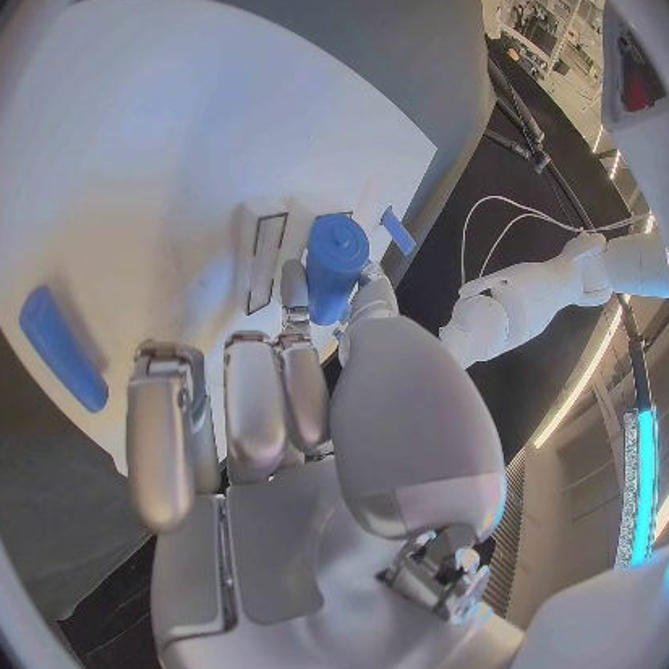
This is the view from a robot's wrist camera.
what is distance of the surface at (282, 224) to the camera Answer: ~10.3 cm
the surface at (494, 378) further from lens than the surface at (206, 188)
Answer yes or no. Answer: yes
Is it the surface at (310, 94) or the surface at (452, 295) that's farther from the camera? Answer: the surface at (452, 295)
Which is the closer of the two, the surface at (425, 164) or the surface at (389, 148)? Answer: the surface at (389, 148)
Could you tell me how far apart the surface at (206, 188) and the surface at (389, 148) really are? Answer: ~14.9 cm
